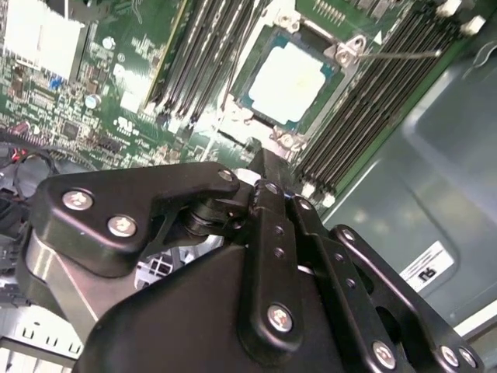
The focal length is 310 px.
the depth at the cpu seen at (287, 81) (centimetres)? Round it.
about 21 centimetres
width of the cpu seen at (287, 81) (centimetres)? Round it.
about 4 centimetres
